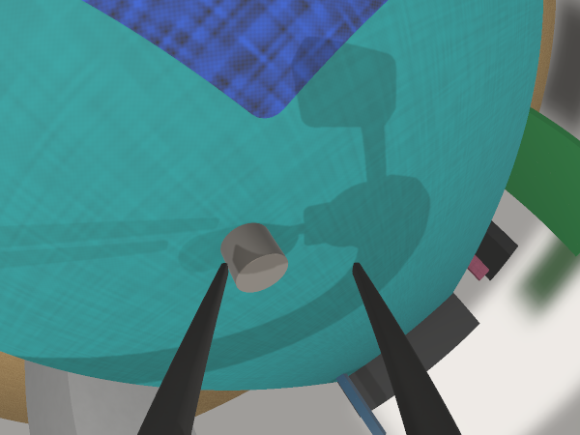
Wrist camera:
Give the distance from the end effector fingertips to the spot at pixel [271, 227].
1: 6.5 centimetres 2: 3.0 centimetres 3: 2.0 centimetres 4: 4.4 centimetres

4

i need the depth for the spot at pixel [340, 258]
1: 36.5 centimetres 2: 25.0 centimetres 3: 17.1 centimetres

2

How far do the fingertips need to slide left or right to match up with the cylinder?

left 2.0 centimetres

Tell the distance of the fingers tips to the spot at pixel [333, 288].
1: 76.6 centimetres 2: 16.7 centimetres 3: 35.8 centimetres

2

